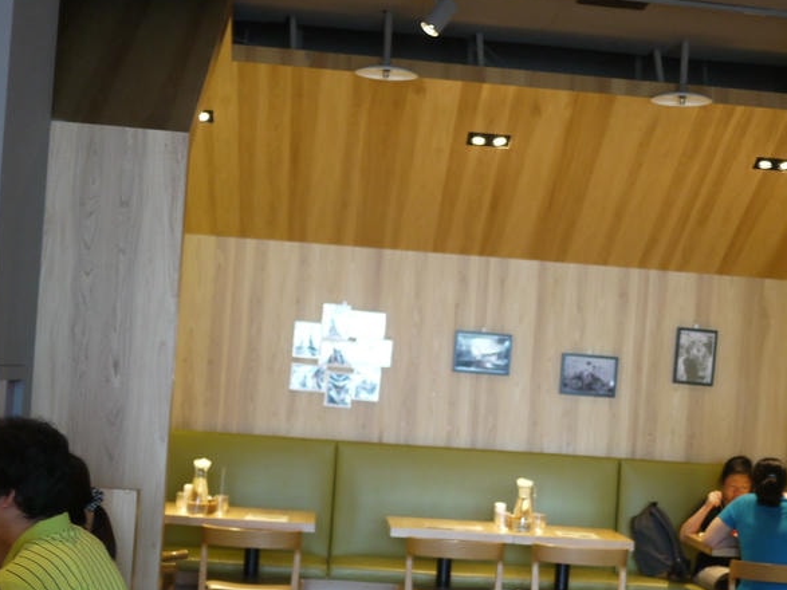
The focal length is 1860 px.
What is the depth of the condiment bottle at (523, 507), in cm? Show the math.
Edge pixels: (525, 477), (520, 530)
Actual size ≈ 28.1 cm
Apparent size = √((525 - 520)² + (530 - 477)²) = 53 px
Distance from the camera = focal length · actual size / apparent size = 1860 · 28.1 / 53 = 986.2 cm
